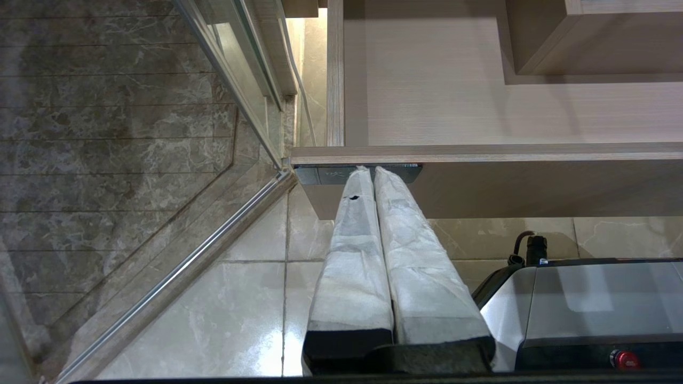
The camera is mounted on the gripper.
- distance from camera to the small dark label at x=325, y=175?
- 28 centimeters.
- Not the pixel distance, the real one: how far is the small dark label at x=325, y=175 from the point at x=189, y=186?
- 53 centimeters.
- Give me the difference in range between the point at x=140, y=250 and the point at x=435, y=90, the first being farther.
- 19 centimeters.
- I'd like the distance from the camera to the point at x=370, y=83.
- 50 centimeters.
- Estimate how far from the lens the point at x=189, y=186 is.
- 72 centimeters.
- How much deeper does the point at x=241, y=296 sit in the image than the point at x=550, y=162?
- 42 centimeters.
- Next, the distance between the point at x=550, y=162 and the point at x=370, y=83.
- 30 centimeters.
- what is distance of the point at x=83, y=335 to the camera
- 64 centimeters.
